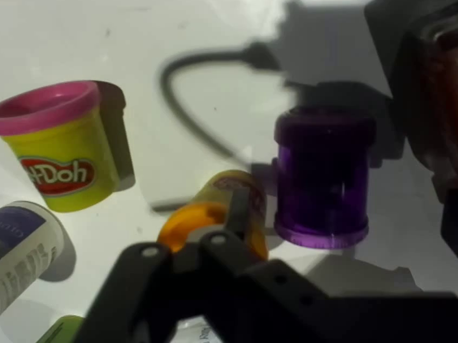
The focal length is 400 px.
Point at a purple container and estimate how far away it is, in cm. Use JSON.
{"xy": [324, 135], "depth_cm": 16.4}
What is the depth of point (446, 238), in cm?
15.9
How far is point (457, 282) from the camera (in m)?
0.233
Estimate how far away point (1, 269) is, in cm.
20.8
